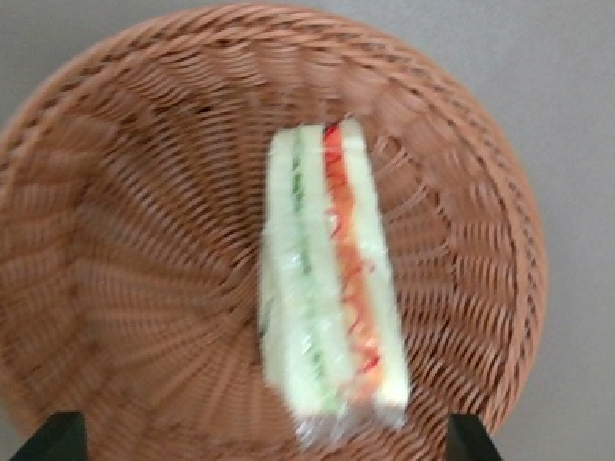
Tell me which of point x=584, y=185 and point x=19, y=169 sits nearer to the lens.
point x=19, y=169
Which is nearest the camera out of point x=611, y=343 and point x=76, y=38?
point x=76, y=38
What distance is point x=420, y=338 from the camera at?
35.9 centimeters
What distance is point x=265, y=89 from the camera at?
31.9 centimeters
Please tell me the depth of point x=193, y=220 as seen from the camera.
34.0 centimeters
